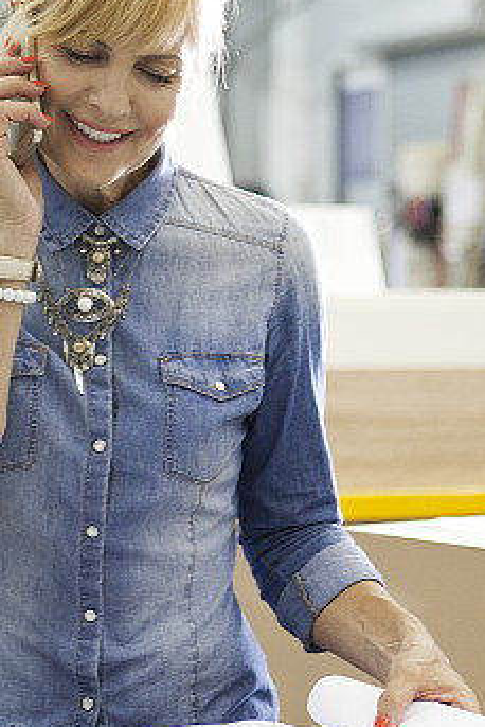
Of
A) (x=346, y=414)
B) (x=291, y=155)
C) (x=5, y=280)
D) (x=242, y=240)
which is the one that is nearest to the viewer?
(x=5, y=280)

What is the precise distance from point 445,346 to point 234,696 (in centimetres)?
128

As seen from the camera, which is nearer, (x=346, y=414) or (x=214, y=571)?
(x=214, y=571)

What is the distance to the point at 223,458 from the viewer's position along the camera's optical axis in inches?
61.4

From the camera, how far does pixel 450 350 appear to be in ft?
9.06

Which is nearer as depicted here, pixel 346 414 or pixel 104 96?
pixel 104 96

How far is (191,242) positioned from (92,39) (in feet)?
0.69

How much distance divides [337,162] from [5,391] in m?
13.0

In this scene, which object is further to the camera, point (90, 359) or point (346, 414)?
point (346, 414)

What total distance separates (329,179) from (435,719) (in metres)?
13.3

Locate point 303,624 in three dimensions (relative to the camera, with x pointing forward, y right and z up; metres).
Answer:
(1.51, 0.05, -0.22)

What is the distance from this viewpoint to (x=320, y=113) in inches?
564

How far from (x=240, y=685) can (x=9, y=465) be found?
28 cm

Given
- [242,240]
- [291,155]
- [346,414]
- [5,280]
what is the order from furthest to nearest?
1. [291,155]
2. [346,414]
3. [242,240]
4. [5,280]

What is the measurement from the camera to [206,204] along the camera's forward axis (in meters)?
1.63

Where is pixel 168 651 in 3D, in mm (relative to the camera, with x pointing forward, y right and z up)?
(1526, -63, -244)

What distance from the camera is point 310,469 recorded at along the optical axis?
5.22 feet

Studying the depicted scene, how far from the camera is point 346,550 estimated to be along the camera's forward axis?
5.01 feet

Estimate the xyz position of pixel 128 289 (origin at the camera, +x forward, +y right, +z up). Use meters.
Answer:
(1.56, -0.10, 0.07)

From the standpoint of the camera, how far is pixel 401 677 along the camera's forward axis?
4.14 feet

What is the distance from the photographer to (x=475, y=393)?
110 inches

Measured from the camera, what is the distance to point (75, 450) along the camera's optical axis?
1.51 meters

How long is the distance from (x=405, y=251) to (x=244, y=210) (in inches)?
395
